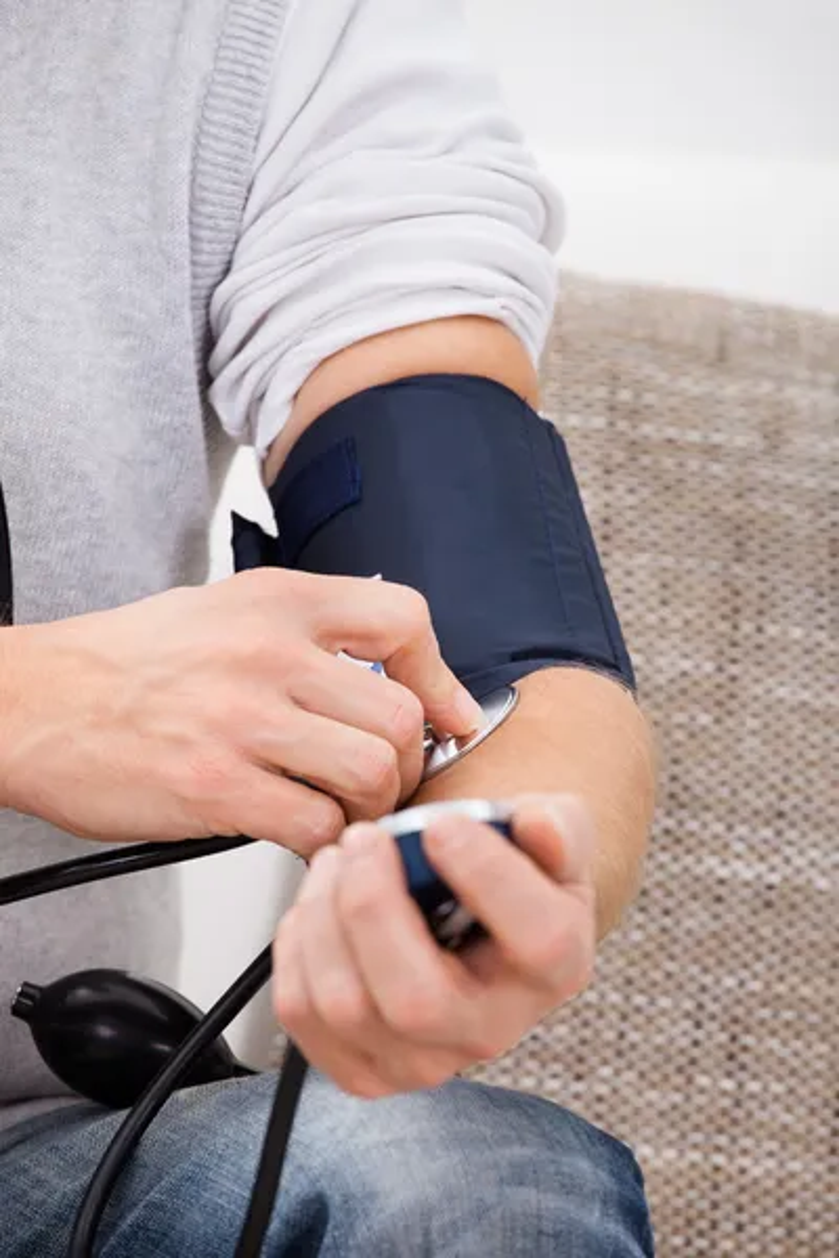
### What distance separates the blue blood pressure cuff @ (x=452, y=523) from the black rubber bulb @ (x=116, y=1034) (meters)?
0.257 m

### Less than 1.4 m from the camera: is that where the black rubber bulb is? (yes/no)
Yes

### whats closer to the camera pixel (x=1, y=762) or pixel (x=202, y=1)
Pixel (x=1, y=762)

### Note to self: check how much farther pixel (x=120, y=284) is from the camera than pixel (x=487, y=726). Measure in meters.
0.140 m

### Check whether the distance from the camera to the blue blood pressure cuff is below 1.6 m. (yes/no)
Yes

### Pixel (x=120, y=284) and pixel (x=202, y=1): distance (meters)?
0.139 m

